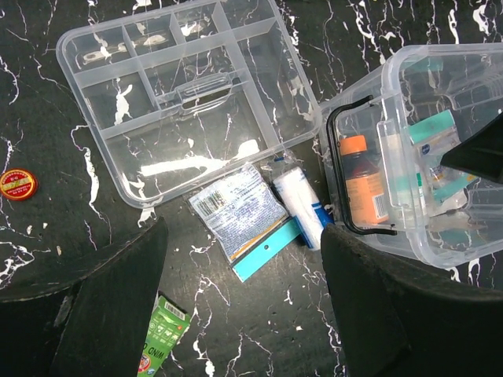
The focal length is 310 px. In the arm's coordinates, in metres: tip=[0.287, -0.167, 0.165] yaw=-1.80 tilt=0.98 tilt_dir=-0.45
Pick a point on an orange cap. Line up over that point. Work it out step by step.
Orange cap: at (354, 144)
Spot straight below the gripper: (195, 222)
Offset right in the picture ≈ 0.147 m
Offset up in the picture ≈ 0.076 m
Picture right, in the arm's axes = (cos(yaw), sin(yaw)) = (cos(-1.80), sin(-1.80)) = (-0.227, -0.974)
Picture up, in the arm's axes = (-sin(yaw), cos(yaw)) = (0.974, -0.227)
Move = offset right * picture right + offset up * picture up = 0.147 * (-0.227, -0.974) + 0.076 * (0.974, -0.227) = (0.041, -0.160) m
Target = tip + move = (0.287, -0.167) + (0.041, -0.160) = (0.328, -0.327) m
Length of the move = sqrt(0.041^2 + (-0.160)^2) = 0.165 m
Lined up to begin with (within 0.02 m)? 0.165 >= 0.02, so no
